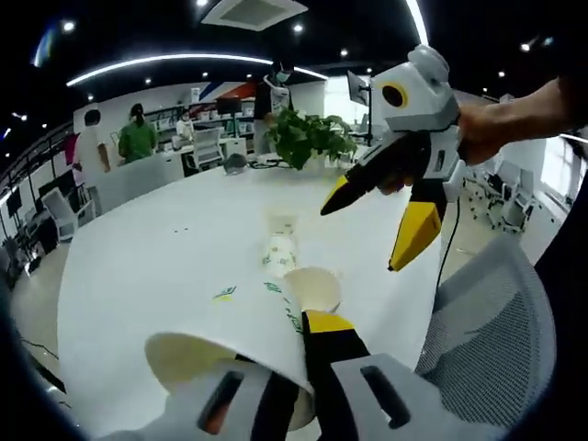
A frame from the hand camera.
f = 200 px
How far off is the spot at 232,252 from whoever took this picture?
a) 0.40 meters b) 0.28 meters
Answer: a) 0.40 meters
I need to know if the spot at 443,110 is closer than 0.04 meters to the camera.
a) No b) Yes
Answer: a) No
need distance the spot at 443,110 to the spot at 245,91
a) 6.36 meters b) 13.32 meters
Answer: a) 6.36 meters
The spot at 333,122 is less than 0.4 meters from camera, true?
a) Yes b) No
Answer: b) No
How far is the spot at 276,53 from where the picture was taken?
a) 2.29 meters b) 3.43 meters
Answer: b) 3.43 meters
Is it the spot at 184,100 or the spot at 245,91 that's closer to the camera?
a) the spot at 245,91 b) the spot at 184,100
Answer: b) the spot at 184,100
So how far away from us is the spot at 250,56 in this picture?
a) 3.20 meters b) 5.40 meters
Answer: a) 3.20 meters
